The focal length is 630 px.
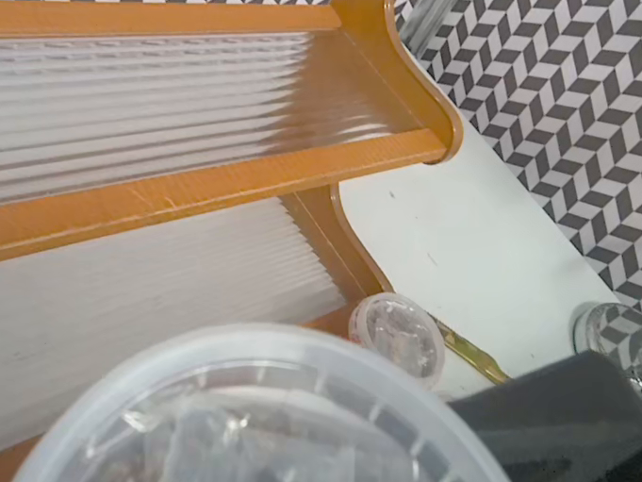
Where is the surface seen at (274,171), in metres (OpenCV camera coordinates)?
(-0.026, -0.036, 0.345)

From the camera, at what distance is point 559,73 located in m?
0.789

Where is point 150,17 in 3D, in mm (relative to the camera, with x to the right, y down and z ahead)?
(-103, -127, 364)

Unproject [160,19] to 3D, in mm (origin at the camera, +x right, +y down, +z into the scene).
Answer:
(-98, -127, 369)

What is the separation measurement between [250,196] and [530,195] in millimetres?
520

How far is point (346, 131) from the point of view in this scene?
406 millimetres

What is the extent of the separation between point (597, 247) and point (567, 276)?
105mm

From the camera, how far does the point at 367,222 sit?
2.026 ft

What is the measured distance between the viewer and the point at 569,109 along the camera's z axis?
788mm

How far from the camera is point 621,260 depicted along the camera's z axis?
773 millimetres

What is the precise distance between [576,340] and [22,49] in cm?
54.2

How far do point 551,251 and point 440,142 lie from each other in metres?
0.334

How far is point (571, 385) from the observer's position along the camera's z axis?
0.160 m

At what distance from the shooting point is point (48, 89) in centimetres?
30.3

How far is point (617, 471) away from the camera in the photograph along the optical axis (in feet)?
0.571

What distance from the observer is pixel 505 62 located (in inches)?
32.77

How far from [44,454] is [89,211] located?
0.674ft
